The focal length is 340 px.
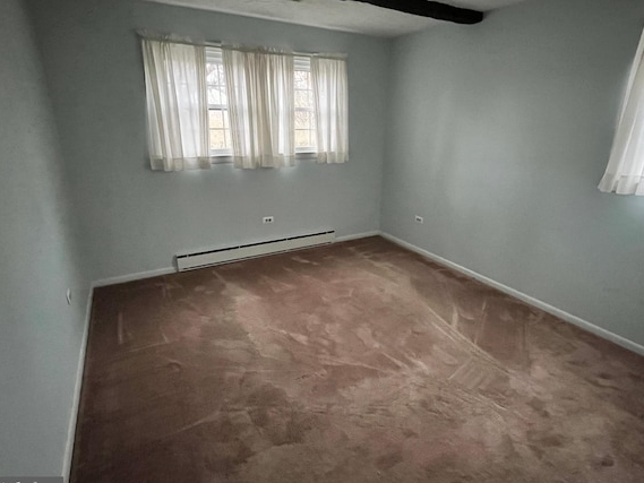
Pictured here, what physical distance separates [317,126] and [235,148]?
104cm

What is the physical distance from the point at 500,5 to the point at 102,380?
14.1 ft

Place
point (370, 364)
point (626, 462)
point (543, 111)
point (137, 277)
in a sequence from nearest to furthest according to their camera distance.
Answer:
1. point (626, 462)
2. point (370, 364)
3. point (543, 111)
4. point (137, 277)

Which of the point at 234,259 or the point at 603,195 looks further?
the point at 234,259

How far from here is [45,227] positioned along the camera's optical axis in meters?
2.09

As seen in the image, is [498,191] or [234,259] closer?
[498,191]

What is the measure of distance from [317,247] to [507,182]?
2.40m

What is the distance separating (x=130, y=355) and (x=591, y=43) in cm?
409

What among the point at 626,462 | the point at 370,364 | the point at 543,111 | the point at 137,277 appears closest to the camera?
the point at 626,462

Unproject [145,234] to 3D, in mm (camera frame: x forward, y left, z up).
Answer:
(3626, 1815, 73)

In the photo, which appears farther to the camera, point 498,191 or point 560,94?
point 498,191

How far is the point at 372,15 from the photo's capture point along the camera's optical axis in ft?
10.9

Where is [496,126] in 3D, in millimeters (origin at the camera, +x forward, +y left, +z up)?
(3254, -1709, 1131)

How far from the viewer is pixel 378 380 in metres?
2.24

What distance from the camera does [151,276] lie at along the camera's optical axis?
375 centimetres

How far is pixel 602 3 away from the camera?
7.68 ft

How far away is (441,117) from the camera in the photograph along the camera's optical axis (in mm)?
3799

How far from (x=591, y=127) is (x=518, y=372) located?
1.95 meters

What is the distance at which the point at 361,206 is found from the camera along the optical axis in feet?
15.9

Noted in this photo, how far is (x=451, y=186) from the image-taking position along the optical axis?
12.6ft

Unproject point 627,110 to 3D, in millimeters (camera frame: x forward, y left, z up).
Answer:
(2250, -2111, 906)

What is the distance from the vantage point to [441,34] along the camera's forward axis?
3.63m

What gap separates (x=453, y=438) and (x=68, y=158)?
3702mm
